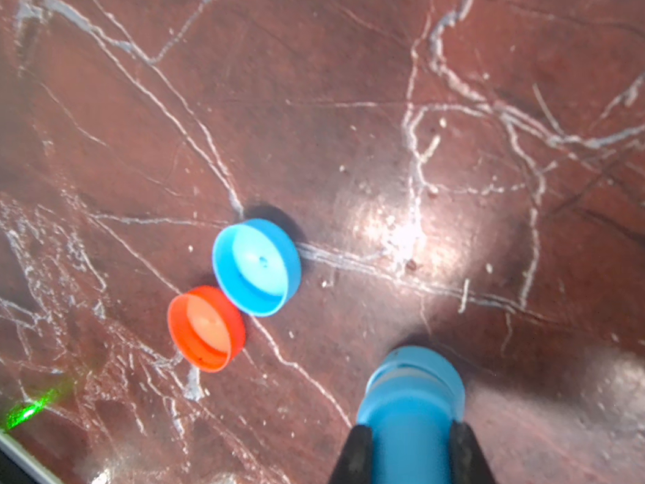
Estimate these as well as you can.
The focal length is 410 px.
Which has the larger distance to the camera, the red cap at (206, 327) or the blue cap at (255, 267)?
The red cap.
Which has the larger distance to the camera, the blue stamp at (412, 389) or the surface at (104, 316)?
The surface at (104, 316).
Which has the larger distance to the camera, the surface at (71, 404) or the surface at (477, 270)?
The surface at (71, 404).
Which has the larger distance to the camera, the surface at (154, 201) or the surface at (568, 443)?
The surface at (154, 201).
